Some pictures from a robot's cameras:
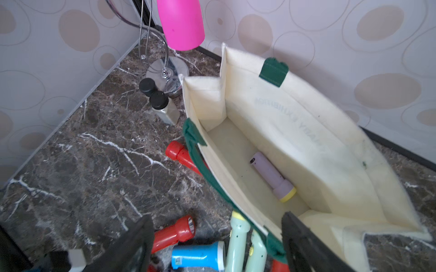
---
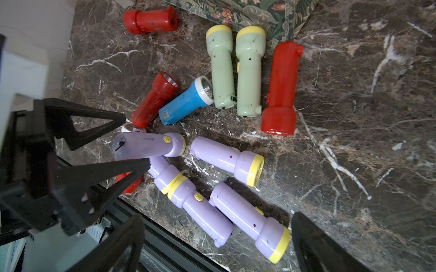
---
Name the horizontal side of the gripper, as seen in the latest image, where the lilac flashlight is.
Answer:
Left.
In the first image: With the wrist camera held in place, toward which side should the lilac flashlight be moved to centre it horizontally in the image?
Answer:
Left.
